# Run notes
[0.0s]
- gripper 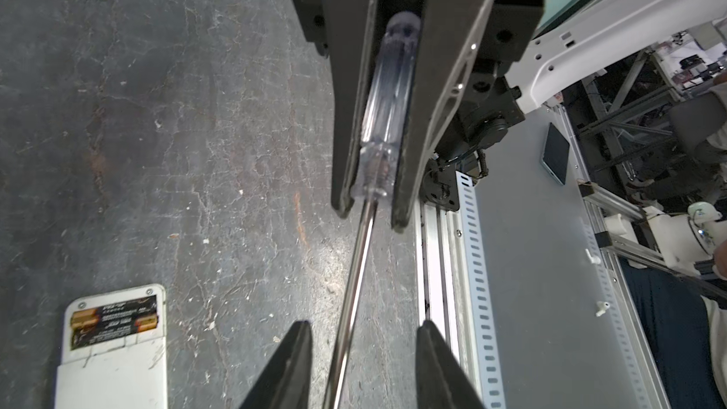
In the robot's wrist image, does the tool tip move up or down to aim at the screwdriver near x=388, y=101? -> Up
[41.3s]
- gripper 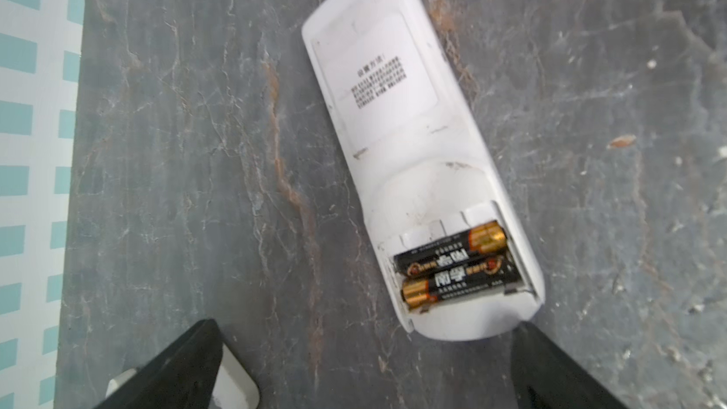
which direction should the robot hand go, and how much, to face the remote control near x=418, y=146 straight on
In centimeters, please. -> Right by 2.4 cm; up by 4.4 cm
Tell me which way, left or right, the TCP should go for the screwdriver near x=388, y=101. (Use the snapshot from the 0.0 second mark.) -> Right
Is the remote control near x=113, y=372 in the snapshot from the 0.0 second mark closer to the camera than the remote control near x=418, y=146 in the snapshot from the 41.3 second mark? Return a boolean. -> False
